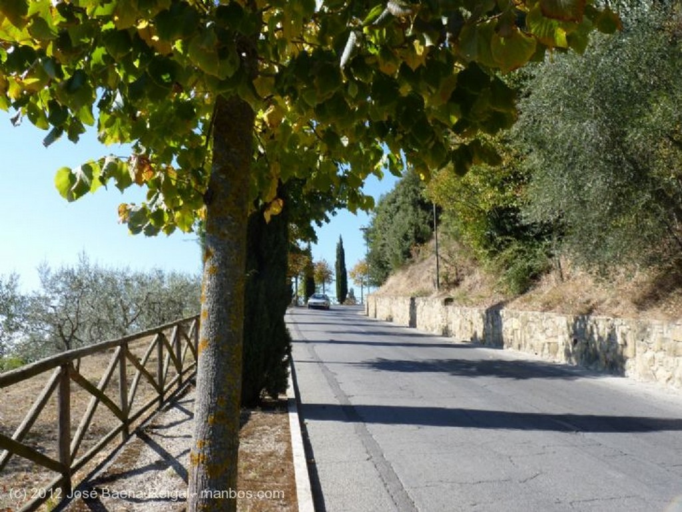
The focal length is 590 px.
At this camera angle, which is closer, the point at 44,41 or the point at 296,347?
the point at 44,41

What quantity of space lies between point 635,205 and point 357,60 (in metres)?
11.2

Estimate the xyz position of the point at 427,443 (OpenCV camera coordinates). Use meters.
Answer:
(1.01, 2.20, 6.91)

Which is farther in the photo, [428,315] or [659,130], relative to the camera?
[428,315]

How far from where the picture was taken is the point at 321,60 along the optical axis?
2.45 m

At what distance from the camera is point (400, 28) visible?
2.47 meters

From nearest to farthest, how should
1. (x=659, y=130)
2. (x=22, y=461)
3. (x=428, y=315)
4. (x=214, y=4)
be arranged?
(x=214, y=4) < (x=22, y=461) < (x=659, y=130) < (x=428, y=315)

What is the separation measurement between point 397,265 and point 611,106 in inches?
1358

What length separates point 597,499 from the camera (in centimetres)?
496

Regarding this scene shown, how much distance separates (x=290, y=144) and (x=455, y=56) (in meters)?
1.83

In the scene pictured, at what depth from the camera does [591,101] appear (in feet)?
38.1

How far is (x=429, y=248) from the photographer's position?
40.5m

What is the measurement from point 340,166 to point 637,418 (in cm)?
609

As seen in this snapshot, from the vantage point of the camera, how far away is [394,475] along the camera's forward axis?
5.71 m

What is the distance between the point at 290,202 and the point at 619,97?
6.80m

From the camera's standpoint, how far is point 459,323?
2364 cm

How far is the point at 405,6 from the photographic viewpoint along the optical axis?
1.96 meters

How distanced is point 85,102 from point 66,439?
329cm

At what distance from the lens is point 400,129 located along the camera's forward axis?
322cm

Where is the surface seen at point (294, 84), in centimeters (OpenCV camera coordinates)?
(-22, -80, 276)

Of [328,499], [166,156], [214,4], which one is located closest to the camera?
[214,4]

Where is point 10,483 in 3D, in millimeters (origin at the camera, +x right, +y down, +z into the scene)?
(-3007, 2069, 5383)

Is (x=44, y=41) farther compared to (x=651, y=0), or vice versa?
(x=651, y=0)
